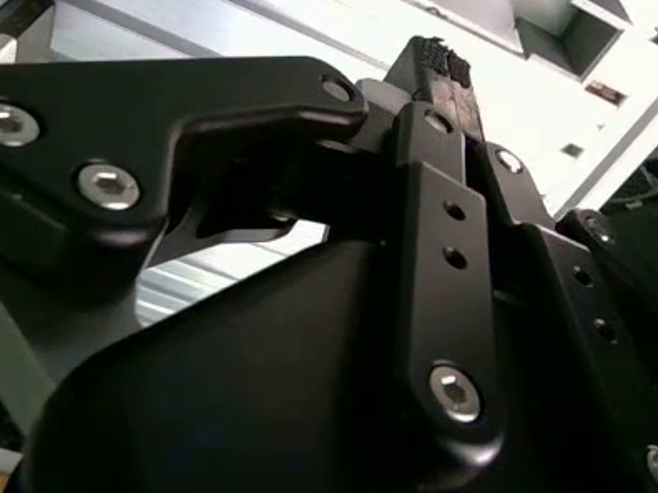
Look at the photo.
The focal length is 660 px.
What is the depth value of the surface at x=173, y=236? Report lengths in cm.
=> 10.2 centimeters.
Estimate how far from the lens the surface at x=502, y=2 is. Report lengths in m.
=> 0.316 meters.
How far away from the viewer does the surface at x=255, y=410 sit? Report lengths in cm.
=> 6.8 centimeters.
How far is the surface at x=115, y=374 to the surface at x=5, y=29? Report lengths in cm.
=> 29.1 centimeters.
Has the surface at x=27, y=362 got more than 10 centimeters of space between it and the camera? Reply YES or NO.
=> NO.
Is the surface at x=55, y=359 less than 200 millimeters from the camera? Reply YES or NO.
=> YES.
